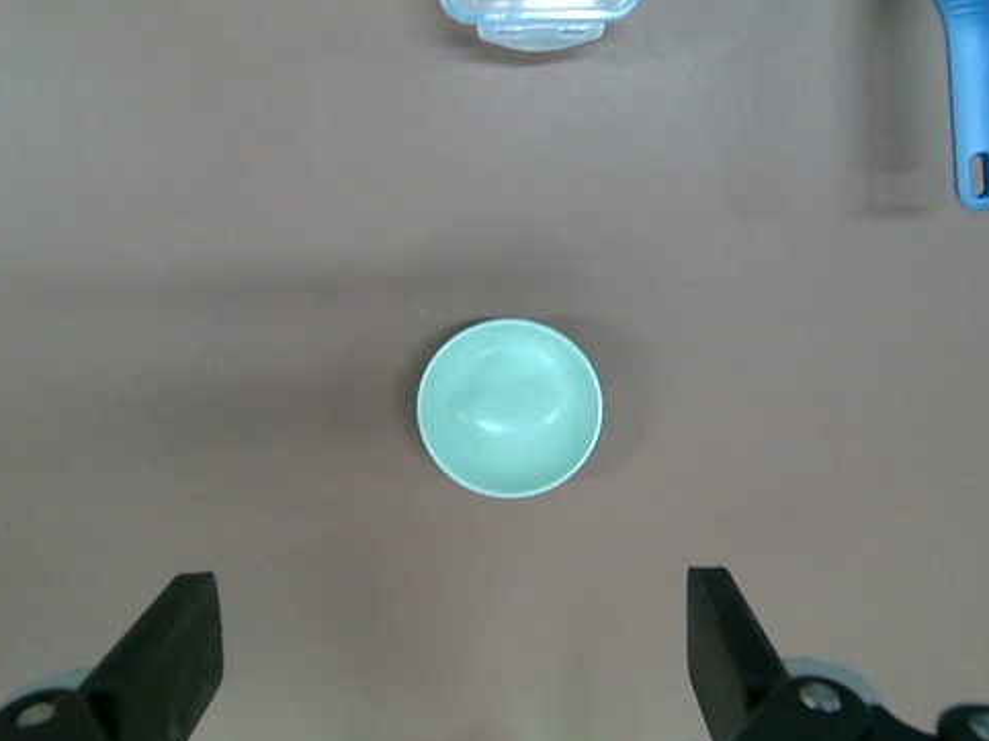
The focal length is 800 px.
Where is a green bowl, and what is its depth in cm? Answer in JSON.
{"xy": [508, 406], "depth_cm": 61.9}
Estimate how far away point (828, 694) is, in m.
0.102
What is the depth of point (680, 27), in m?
0.572
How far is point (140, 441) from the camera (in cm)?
63.2
